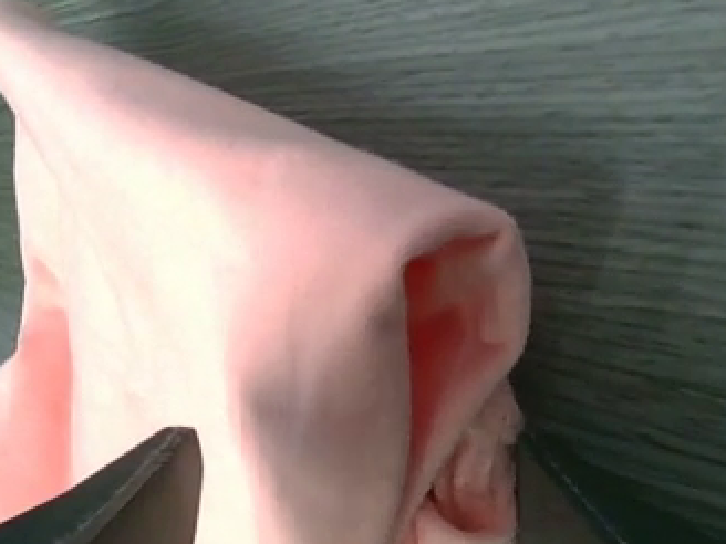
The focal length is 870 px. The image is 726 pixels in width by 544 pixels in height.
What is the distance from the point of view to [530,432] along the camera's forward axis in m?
0.143

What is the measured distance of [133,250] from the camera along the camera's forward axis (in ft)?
0.638

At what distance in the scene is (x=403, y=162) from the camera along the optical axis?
0.565ft

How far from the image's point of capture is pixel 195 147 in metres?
0.163

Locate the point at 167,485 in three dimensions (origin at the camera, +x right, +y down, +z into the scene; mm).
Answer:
(-28, 31, 123)

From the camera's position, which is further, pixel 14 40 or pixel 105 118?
pixel 14 40

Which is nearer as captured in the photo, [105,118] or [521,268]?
[521,268]

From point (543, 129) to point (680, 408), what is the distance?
50mm

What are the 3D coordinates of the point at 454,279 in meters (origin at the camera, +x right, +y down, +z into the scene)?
(0.014, 0.001, 0.134)

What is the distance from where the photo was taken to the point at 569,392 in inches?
5.60

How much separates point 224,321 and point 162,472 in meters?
0.045

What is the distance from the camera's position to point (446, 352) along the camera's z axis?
13.7cm

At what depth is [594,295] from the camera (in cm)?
13.8

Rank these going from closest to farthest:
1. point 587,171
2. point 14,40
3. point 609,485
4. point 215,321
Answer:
point 609,485 → point 587,171 → point 215,321 → point 14,40

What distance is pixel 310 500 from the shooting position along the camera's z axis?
14.4 cm

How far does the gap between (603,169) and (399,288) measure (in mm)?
37

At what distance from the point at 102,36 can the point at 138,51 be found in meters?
0.028

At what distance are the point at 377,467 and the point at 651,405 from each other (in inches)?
1.71

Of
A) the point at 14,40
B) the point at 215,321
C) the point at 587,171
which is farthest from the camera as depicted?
the point at 14,40

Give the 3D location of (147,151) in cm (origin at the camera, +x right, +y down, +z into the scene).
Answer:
(-4.2, -2.3, 17.3)

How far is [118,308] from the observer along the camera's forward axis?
0.223 metres

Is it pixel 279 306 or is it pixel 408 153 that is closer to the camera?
pixel 279 306
